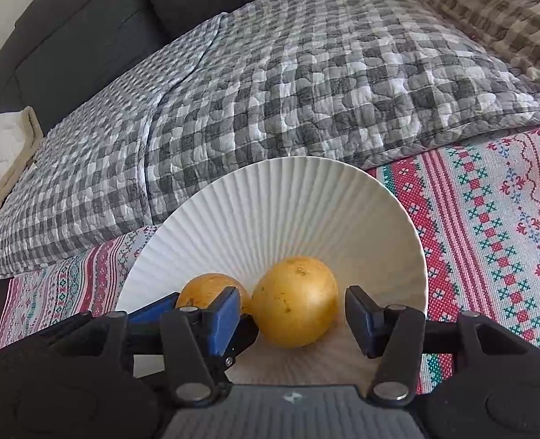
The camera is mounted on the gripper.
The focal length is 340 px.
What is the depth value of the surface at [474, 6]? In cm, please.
27.2 cm

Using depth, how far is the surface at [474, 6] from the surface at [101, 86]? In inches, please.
33.9 in

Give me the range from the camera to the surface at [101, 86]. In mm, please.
773 mm

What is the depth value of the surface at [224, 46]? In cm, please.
46.1 cm

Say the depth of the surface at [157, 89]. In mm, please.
435 mm

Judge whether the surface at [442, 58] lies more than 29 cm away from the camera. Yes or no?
no

